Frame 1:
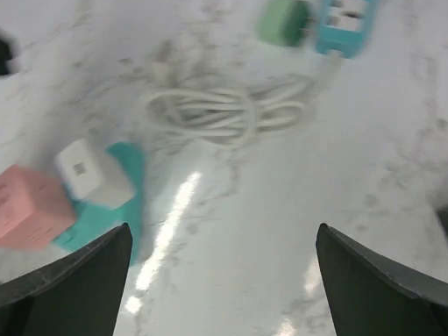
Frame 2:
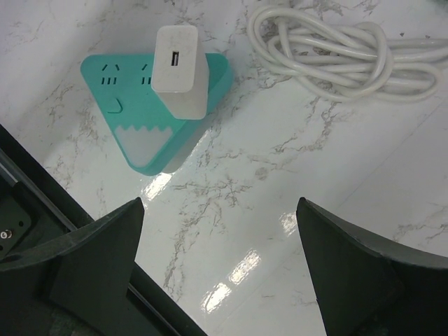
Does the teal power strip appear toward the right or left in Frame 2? left
